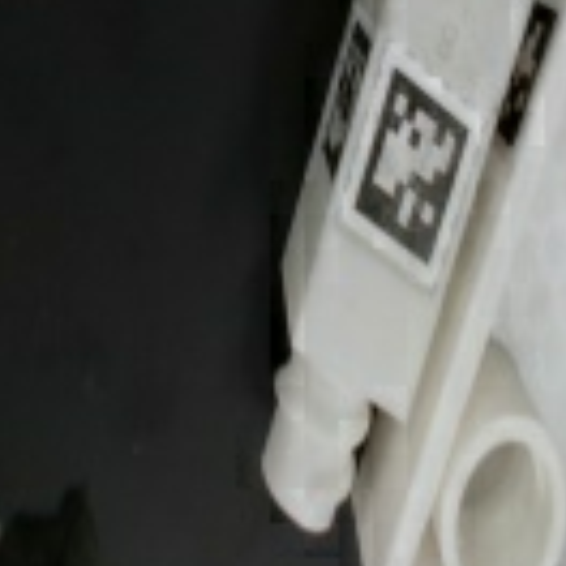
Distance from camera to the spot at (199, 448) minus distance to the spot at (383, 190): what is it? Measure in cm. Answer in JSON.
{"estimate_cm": 4.0}
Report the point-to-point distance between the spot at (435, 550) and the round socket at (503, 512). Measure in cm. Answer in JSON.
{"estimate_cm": 2.0}
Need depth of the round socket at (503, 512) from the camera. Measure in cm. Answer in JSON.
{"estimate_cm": 17.7}
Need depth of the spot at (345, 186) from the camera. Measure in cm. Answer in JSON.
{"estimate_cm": 14.7}
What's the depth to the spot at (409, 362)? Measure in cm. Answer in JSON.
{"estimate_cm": 15.5}
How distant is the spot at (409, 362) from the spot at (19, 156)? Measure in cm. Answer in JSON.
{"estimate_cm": 9.7}
